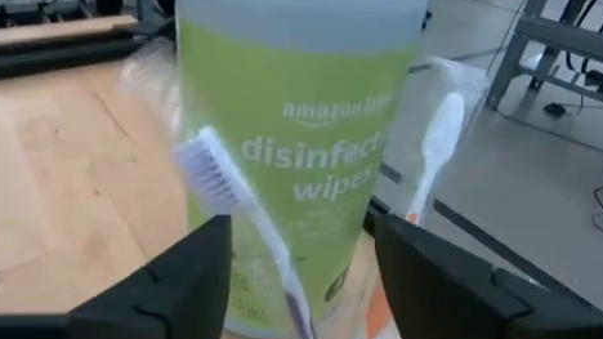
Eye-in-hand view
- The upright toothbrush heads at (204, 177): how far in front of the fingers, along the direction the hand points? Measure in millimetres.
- about 31 millimetres
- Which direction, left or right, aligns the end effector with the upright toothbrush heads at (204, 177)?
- left
